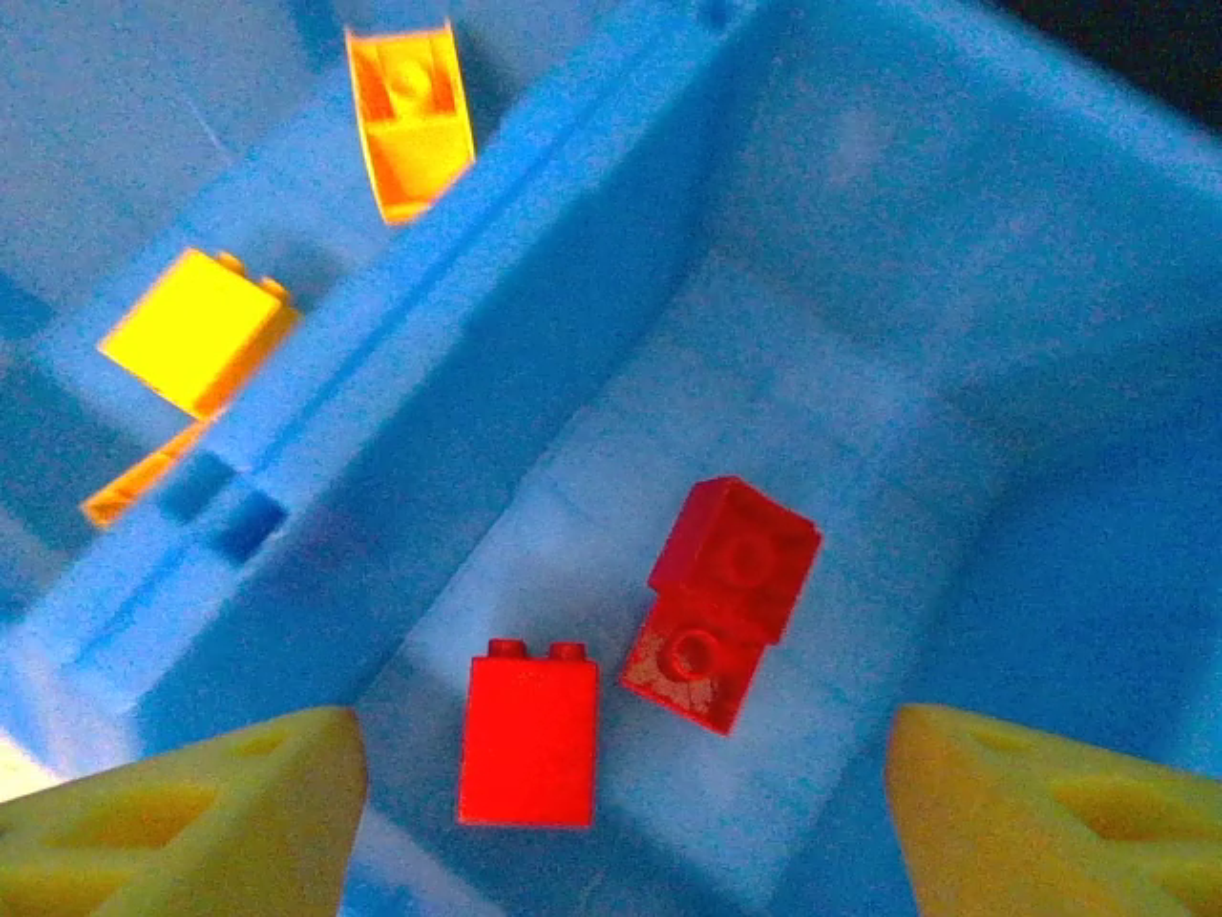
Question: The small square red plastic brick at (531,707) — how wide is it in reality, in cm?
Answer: 3.2

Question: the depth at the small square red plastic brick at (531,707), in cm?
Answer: 18.3

